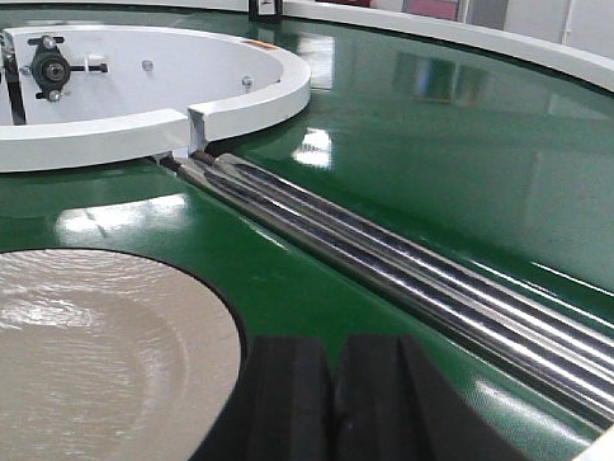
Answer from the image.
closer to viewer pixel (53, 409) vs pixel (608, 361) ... pixel (53, 409)
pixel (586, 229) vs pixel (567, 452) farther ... pixel (586, 229)
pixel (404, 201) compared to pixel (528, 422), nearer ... pixel (528, 422)
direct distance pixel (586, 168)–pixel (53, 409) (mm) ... 596
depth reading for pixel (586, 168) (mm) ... 685
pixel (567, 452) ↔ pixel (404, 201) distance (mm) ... 300
